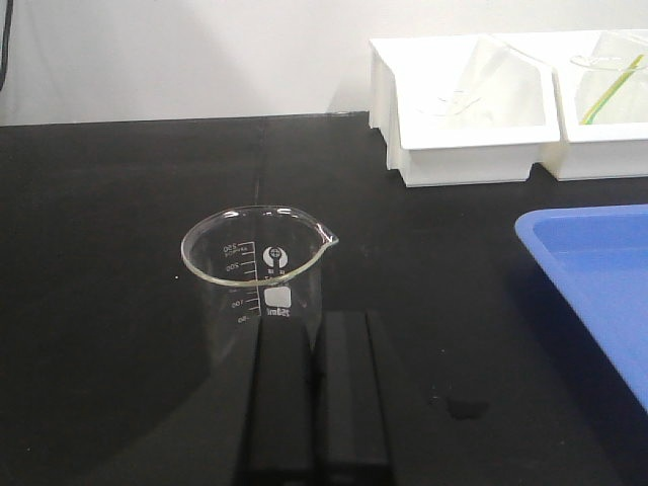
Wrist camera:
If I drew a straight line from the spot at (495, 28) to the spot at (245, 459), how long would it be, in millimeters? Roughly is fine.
about 763 millimeters
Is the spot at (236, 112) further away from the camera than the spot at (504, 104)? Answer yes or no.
yes
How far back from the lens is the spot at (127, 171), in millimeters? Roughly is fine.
about 581 millimeters
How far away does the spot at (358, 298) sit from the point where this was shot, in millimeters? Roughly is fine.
about 373 millimeters
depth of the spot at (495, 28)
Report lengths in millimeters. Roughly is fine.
about 713 millimeters
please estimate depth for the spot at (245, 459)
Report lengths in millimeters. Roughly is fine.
about 67 millimeters
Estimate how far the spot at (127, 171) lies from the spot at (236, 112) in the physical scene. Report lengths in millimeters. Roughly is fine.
about 225 millimeters
